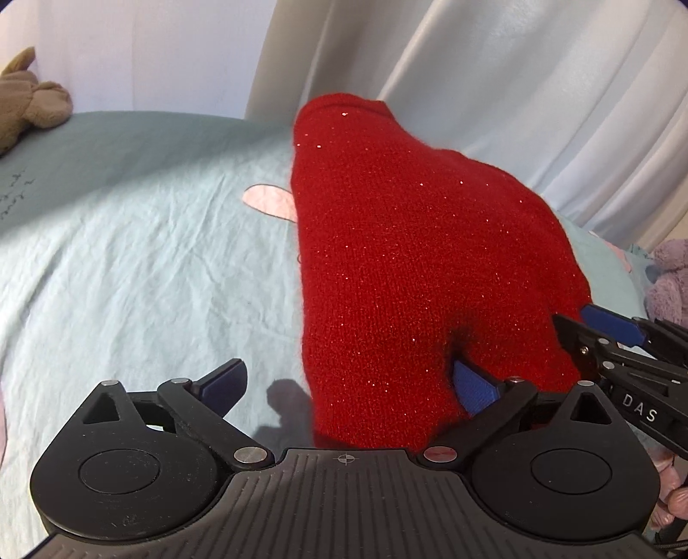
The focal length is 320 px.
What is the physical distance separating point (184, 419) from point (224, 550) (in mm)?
44

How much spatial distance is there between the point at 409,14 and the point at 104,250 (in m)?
0.391

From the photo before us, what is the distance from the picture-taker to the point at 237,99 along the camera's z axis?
1.143 feet

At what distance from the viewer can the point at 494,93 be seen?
353mm

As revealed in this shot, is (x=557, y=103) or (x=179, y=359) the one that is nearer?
(x=179, y=359)

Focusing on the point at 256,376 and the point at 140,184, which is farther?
the point at 140,184

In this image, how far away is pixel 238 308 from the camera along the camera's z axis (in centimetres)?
20.3

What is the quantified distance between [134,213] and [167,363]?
13.6 centimetres

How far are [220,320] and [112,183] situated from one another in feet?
0.595

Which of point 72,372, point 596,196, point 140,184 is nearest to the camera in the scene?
point 72,372

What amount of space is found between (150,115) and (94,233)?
0.203m

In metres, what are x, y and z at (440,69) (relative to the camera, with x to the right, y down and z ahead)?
(0.125, -0.264, 0.325)

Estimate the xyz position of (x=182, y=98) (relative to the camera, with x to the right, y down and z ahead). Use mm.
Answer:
(-204, -238, 333)

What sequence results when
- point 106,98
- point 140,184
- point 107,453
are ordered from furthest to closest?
point 106,98 → point 140,184 → point 107,453

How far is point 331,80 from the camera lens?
13.61 inches

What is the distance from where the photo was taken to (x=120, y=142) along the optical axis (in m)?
0.269

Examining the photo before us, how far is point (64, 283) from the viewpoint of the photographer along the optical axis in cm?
16.8

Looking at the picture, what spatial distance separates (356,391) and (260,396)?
76mm

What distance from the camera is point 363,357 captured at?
0.419ft

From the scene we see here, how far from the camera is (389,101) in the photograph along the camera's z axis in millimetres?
364

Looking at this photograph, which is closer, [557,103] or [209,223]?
[209,223]

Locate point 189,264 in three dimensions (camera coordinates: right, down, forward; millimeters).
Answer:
(-107, -13, 212)

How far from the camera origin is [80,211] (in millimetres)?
206
